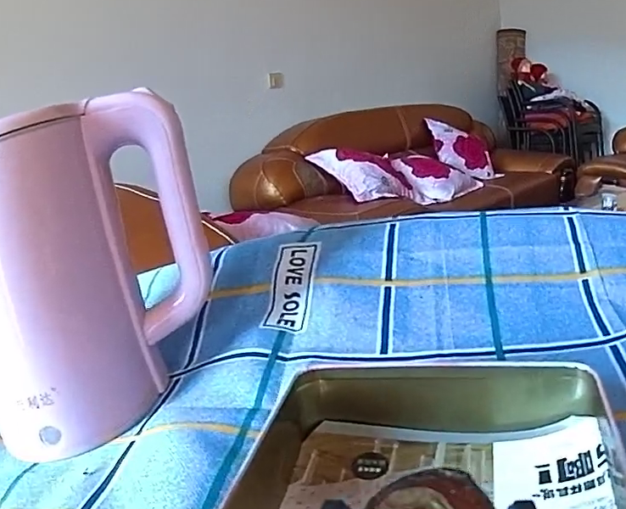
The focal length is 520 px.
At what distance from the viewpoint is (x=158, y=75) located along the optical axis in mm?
2292

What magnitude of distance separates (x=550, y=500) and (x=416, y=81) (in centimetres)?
359.4

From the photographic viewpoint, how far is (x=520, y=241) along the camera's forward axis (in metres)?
0.404

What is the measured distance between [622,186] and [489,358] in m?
3.116

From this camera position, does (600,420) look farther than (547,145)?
No

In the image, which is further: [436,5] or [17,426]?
[436,5]

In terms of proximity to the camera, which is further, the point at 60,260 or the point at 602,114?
the point at 602,114

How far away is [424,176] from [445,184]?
113 mm

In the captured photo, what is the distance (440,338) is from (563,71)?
433.7 cm

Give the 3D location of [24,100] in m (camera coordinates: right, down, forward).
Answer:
(-1.224, -0.708, 1.879)

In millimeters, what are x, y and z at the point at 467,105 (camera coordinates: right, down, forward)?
(1144, -1217, 3869)

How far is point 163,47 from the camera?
228.5 cm

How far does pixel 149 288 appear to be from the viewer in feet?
1.570

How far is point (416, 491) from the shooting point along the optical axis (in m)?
0.108

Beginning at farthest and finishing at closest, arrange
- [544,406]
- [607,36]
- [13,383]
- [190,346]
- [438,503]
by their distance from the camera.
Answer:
[607,36]
[190,346]
[13,383]
[544,406]
[438,503]

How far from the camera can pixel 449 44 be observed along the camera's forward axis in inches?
144.63

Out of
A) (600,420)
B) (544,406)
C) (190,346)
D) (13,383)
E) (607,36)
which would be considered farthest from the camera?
(607,36)

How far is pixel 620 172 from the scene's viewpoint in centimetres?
289.0

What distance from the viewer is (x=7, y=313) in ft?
0.929

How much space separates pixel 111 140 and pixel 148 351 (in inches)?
5.70

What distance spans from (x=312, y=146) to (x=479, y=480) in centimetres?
248.8

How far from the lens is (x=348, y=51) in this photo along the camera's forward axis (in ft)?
10.019

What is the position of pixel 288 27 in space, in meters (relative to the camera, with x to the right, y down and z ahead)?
(-0.191, -1.289, 2.746)
